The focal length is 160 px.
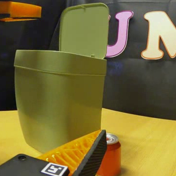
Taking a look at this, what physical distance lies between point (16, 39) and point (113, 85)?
29.41 inches

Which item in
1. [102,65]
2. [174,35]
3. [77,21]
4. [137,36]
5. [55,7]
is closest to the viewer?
[102,65]

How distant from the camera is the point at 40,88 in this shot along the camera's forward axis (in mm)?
332

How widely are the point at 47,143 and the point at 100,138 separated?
273mm

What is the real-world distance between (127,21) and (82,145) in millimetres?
892

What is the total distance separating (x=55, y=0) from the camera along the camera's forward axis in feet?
3.552

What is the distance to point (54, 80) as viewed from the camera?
31.9 cm

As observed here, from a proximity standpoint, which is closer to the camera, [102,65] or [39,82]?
[39,82]

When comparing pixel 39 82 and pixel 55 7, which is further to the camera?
pixel 55 7

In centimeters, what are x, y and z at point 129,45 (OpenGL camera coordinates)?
(22.9, 27.1, -82.9)

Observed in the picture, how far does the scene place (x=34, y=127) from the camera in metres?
0.377

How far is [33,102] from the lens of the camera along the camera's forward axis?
352mm

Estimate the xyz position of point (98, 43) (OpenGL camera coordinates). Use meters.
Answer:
(0.026, 0.153, -0.454)

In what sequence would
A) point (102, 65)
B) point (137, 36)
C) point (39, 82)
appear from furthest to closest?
1. point (137, 36)
2. point (102, 65)
3. point (39, 82)

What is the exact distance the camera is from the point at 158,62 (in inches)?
28.39

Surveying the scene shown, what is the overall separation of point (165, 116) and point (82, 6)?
701 mm

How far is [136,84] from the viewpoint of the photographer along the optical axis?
82.0 cm

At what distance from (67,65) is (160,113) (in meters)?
0.634

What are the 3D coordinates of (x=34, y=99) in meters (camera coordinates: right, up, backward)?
(-0.128, -0.036, -0.348)

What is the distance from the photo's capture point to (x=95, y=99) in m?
0.414

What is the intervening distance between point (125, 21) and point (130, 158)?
82.5cm

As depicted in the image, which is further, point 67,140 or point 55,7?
point 55,7

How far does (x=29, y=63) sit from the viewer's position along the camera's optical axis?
345 mm
